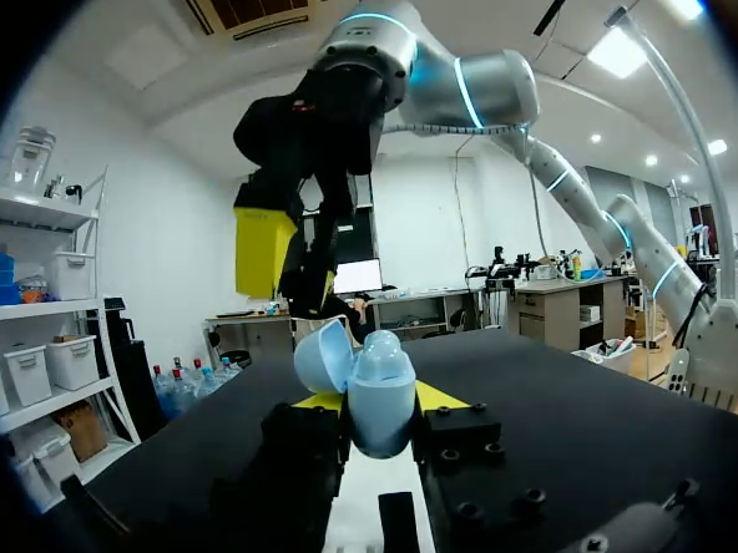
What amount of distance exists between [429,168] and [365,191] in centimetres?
80.3

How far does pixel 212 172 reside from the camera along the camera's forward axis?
2578mm

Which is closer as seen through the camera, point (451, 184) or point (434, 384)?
point (434, 384)

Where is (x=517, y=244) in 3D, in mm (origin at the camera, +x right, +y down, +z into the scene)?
(1711, -379, 2669)

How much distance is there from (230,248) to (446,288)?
2593 mm

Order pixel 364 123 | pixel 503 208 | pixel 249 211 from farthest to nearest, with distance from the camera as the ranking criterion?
pixel 503 208 > pixel 364 123 > pixel 249 211

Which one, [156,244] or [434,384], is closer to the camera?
[434,384]

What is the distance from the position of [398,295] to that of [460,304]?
0.67 m

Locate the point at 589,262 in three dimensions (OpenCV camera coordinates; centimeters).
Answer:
(287.6, -21.6, 255.0)

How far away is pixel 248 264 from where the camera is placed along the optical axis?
10.5 cm

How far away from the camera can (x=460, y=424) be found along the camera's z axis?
70 millimetres

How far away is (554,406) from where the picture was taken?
0.23m

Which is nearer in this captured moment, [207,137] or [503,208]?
[207,137]

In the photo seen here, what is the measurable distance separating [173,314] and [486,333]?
2.39 metres

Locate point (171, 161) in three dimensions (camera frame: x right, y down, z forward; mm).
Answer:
(-1947, -1141, 1847)

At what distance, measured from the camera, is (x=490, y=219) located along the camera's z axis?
273.2 centimetres

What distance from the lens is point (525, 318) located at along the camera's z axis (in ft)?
5.70

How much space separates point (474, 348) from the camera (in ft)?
1.77

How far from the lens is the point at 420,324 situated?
8.092ft

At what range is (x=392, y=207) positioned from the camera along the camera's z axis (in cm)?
287.2

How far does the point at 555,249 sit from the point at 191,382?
381.4 centimetres

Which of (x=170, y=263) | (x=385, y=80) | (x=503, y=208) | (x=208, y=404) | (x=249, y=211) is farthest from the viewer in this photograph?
(x=503, y=208)

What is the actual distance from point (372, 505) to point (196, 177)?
3124 millimetres
